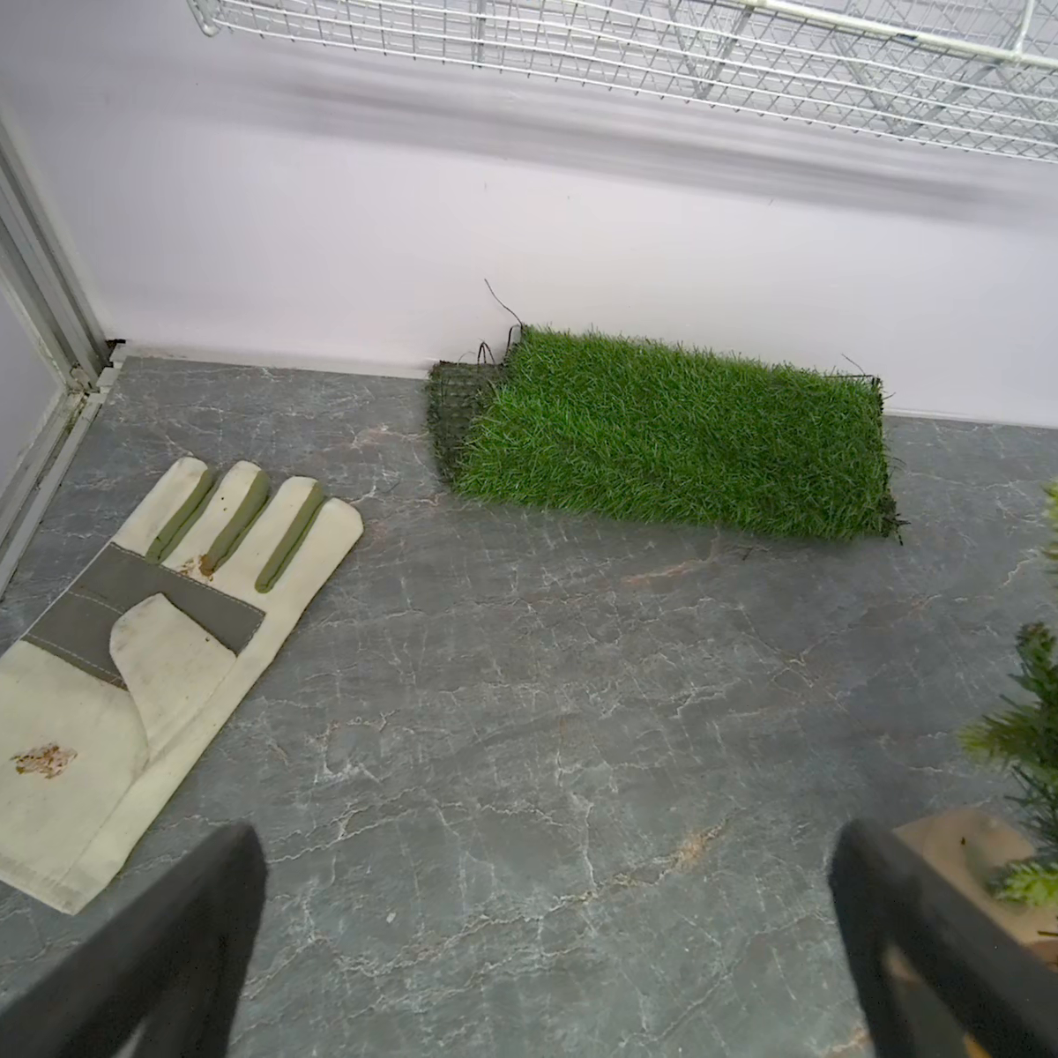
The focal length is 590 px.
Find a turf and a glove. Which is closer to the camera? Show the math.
Turf: at (624, 428), depth ~ 46.6 cm
Glove: at (42, 777), depth ~ 31.1 cm
Compare the depths: 31.1 < 46.6
Closer: glove
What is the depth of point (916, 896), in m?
0.076
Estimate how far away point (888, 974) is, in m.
0.083
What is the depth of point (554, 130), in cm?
41.9
